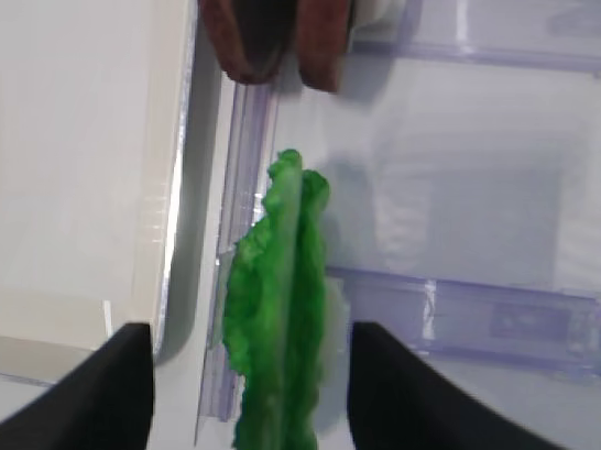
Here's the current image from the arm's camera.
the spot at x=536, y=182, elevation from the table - 0 cm.
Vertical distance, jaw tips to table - 12 cm.
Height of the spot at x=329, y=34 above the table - 8 cm.
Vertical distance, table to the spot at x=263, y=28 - 6 cm.
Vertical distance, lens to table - 24 cm.
